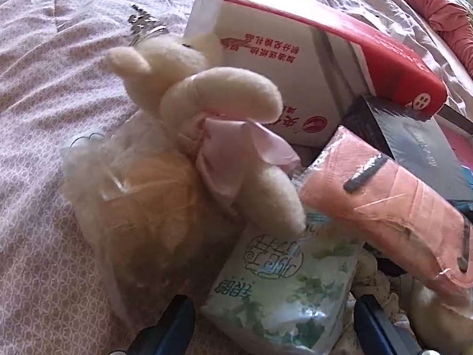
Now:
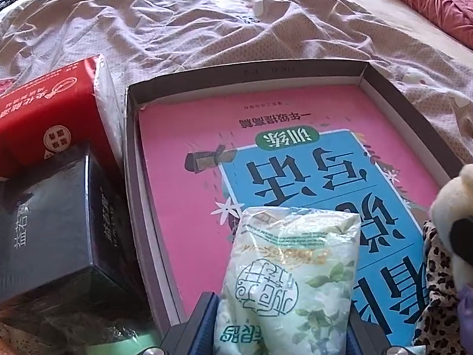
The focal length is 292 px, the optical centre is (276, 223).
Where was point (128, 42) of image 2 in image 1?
hidden
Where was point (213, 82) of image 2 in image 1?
hidden
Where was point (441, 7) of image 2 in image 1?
out of view
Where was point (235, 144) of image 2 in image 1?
hidden
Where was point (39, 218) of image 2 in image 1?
[436, 153]
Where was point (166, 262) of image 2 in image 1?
hidden
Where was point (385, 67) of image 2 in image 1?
out of view
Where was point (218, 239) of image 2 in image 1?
hidden
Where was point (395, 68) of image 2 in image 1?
out of view
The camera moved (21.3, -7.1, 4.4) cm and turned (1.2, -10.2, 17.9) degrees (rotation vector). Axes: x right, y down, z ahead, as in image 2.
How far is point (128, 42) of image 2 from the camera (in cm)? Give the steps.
Same point in image 1: hidden, so can't triangulate
Depth ≈ 26.8 cm
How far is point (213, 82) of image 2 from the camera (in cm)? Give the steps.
Same point in image 1: hidden, so can't triangulate
Depth ≈ 21.2 cm
